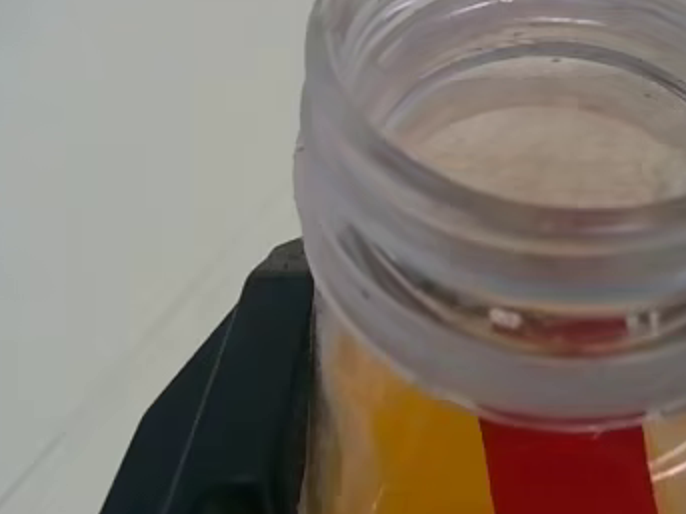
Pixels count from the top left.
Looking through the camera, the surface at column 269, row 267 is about 75 mm away.
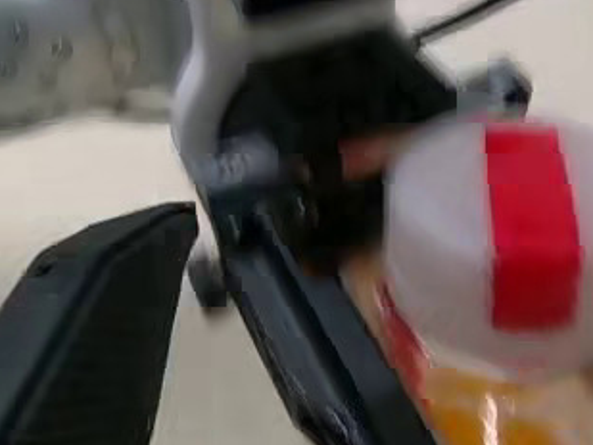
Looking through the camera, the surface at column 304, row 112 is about 157 mm away.
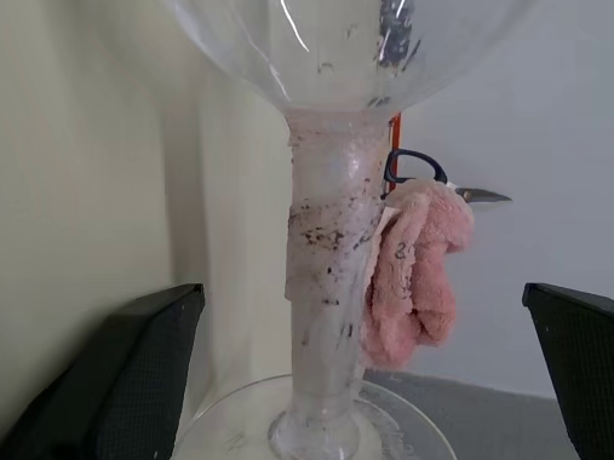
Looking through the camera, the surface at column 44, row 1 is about 74 mm away.
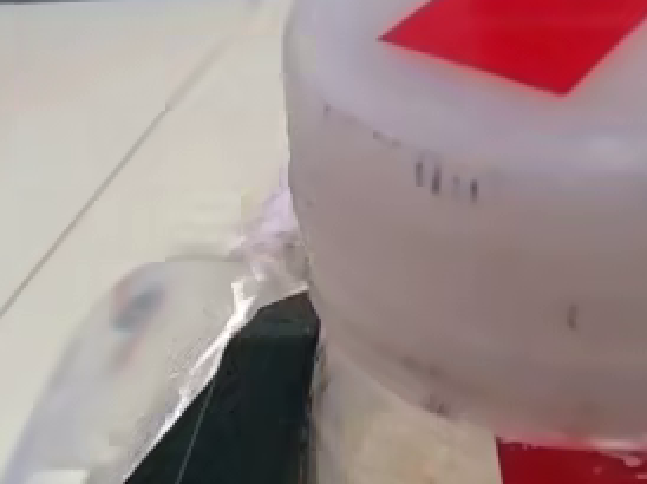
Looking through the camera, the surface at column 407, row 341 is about 60 mm away.
